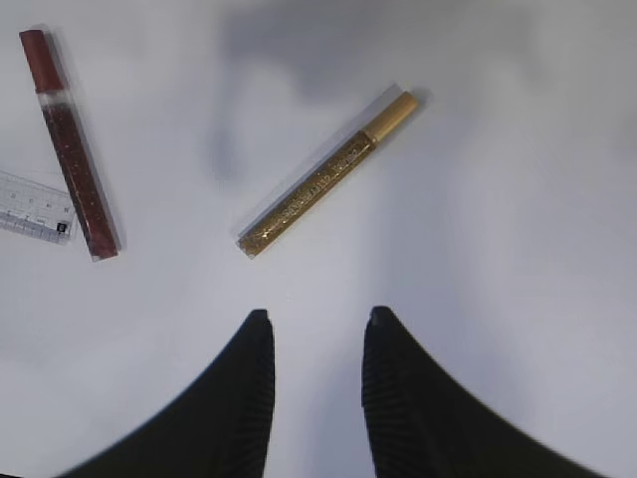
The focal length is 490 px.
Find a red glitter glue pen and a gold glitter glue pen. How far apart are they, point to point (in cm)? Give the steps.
Red glitter glue pen: pixel (54, 97), depth ≈ 27.5 cm
Gold glitter glue pen: pixel (359, 146), depth ≈ 27.3 cm
Gap across the image ≈ 17.3 cm
Depth gap = 27.5 − 27.3 = 0.2 cm
Total distance = √(gap across the image² + depth gap²) = √(17.3² + 0.2²) = 17.3 cm
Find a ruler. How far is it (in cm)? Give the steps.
Pixel: (38, 211)
Opposite edges: (26, 235), (40, 184)
Span in pixels = √((40 − 26)² + (235 − 184)²) = 53 px
Real span ≈ 3.2 cm
Depth = focal length × real span ÷ span in pixels = 490 × 3.2 ÷ 53 = 29.6 cm
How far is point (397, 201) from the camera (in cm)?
28.9
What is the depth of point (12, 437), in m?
0.327
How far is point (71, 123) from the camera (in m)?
0.278
